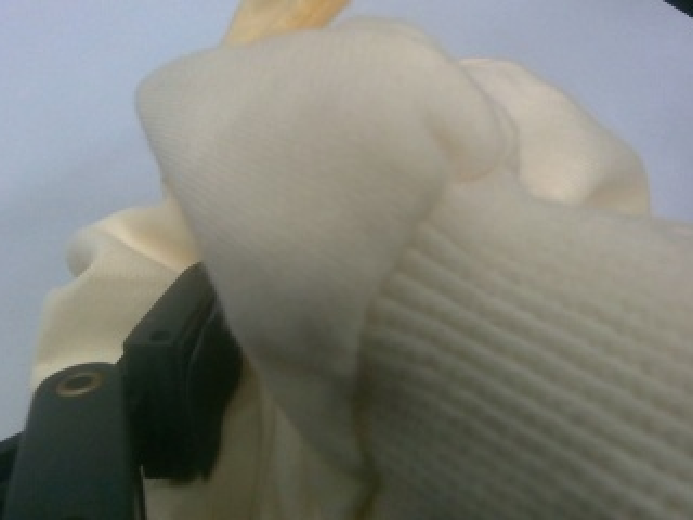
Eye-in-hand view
pixel (94, 94) camera distance ... 20.6 centimetres
distance camera to pixel (655, 191) ... 27.6 centimetres
distance camera to pixel (9, 85) ... 19.7 centimetres
camera-to-pixel (5, 263) distance ... 15.8 centimetres
